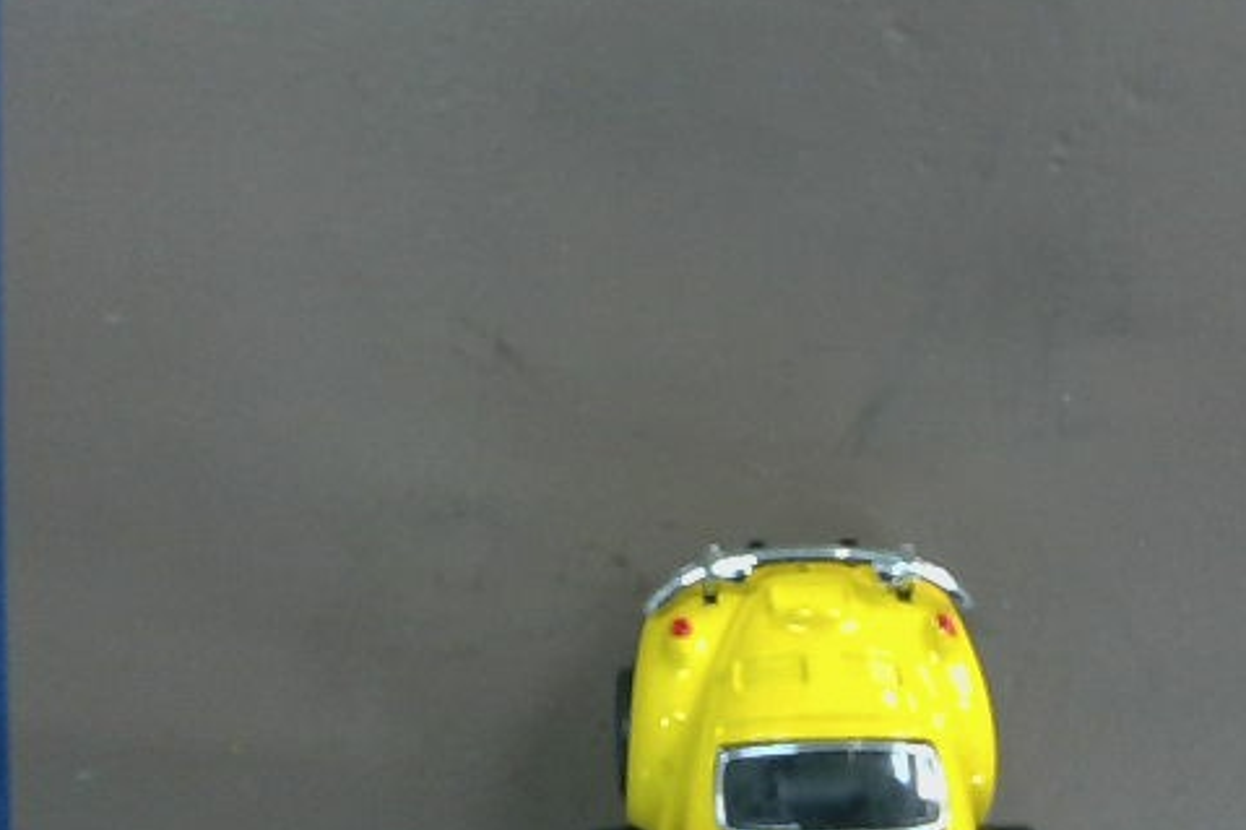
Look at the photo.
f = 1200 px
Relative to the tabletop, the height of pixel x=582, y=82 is 0 centimetres.
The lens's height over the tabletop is 16 centimetres.
